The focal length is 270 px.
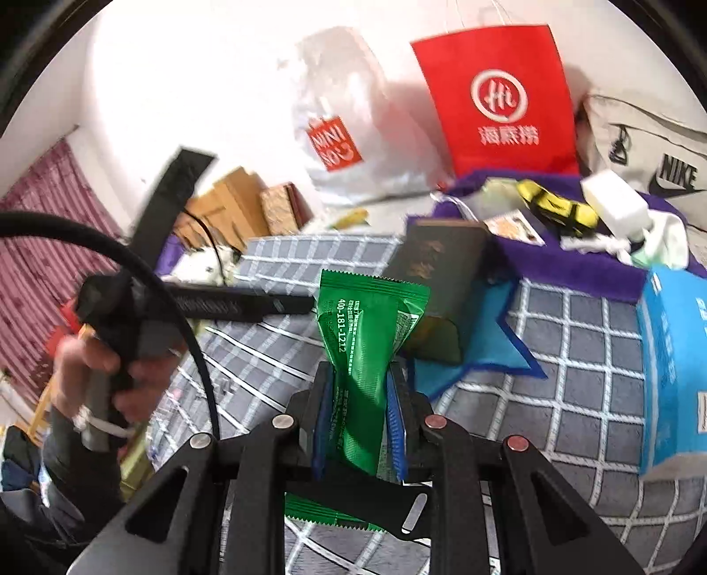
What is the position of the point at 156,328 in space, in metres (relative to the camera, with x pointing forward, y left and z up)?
(0.127, 0.120, -0.016)

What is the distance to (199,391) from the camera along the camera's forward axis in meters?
0.28

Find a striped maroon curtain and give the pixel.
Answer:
(43,272)

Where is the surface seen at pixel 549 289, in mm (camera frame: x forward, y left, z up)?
(214, -181, 11)

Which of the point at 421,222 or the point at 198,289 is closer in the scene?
the point at 198,289

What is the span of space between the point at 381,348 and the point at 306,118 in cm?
42.7

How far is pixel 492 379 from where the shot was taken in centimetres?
18.2

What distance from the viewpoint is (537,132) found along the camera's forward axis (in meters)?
0.28

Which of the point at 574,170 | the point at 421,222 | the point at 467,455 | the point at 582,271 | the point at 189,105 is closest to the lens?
the point at 467,455

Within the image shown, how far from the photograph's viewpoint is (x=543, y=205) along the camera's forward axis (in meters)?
0.24

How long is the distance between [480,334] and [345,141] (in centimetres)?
35.1

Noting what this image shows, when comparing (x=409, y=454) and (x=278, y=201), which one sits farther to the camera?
(x=278, y=201)

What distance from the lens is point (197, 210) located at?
1.06 m

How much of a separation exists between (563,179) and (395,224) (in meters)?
0.28

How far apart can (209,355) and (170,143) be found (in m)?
1.28

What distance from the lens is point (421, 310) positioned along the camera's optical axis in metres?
0.13

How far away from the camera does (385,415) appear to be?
10.5 centimetres

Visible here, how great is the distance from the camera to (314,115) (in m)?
0.36
